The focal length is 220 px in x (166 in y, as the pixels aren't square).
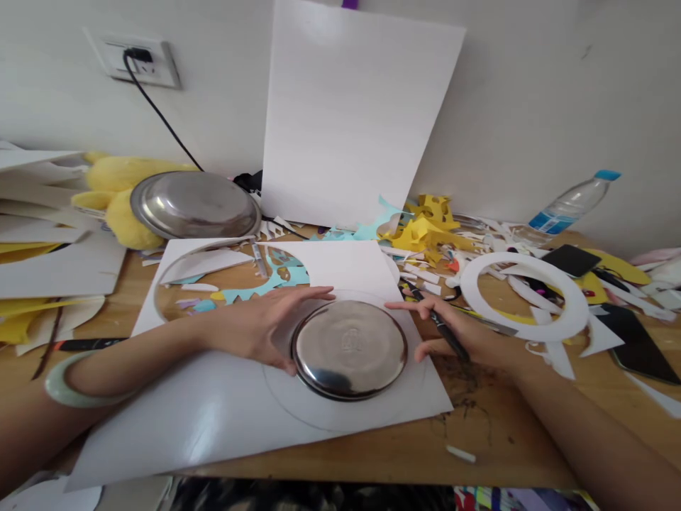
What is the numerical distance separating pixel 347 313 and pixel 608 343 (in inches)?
15.42

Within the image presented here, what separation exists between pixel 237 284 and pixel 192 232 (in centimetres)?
13.6

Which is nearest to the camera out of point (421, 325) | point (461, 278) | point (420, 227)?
point (421, 325)

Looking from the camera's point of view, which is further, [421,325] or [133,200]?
[133,200]

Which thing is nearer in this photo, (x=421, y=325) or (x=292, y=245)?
(x=421, y=325)

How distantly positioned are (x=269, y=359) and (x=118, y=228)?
0.327 metres

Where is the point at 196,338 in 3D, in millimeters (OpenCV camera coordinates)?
(-133, 102, 213)

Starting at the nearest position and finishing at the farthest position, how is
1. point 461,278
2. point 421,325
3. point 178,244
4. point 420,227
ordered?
point 421,325 < point 178,244 < point 461,278 < point 420,227

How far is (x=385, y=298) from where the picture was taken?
12.99 inches

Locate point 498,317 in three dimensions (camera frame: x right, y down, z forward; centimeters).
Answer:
(23.9, 12.4, 33.3)

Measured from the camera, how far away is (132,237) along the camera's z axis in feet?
1.072

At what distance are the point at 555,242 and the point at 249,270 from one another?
76.6 centimetres

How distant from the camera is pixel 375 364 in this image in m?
0.234

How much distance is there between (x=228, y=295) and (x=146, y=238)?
0.542 feet

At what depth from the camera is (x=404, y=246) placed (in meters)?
0.412

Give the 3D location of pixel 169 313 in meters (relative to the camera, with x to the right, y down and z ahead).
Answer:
(-0.221, 0.100, 0.298)

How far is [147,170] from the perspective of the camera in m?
0.383

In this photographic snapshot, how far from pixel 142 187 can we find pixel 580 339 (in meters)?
0.720

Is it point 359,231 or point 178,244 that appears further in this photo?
point 359,231

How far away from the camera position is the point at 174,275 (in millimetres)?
339

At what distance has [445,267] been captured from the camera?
1.384 feet

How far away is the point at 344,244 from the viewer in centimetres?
39.7

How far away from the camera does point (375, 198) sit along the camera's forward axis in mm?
430
